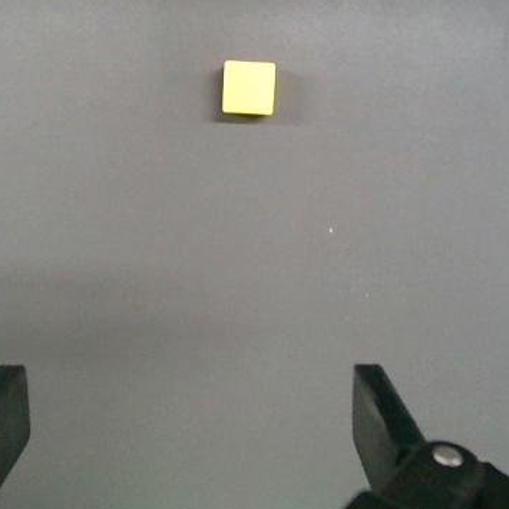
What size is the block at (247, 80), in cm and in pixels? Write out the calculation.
Actual size ≈ 5.5 cm
Opposite edges: (246, 116), (249, 60)
Size in pixels = √((249 − 246)² + (116 − 60)²) = 56 px
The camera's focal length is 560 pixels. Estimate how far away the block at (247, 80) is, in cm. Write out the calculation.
Distance = focal length × actual size ÷ size in pixels = 560 × 5.5 ÷ 56 = 55.0 cm
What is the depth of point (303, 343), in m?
0.64
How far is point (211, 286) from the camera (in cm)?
63.0
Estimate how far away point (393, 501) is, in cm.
9.0
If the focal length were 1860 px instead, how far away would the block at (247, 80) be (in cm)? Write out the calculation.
Distance = focal length × actual size ÷ size in pixels = 1860 × 5.5 ÷ 56 = 182.7 cm
